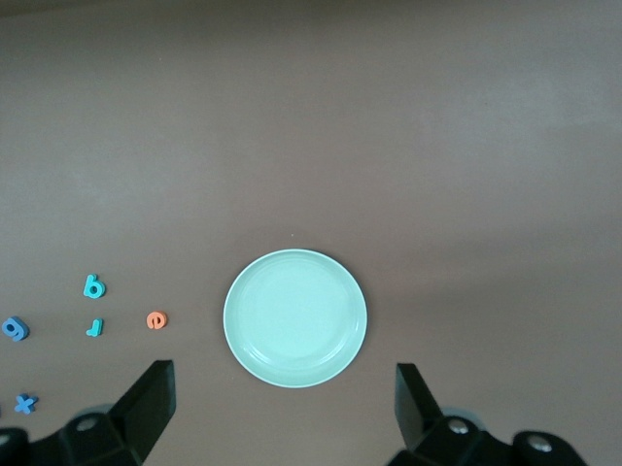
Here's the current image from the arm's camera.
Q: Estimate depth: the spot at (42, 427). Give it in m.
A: 0.555 meters
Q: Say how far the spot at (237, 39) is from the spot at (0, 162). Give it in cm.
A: 36.8 centimeters
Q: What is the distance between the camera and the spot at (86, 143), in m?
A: 0.514 meters
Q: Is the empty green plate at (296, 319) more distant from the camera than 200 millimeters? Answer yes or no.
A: yes
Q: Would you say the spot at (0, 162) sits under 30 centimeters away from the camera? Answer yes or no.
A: no
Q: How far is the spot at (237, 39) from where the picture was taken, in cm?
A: 50.3 centimeters
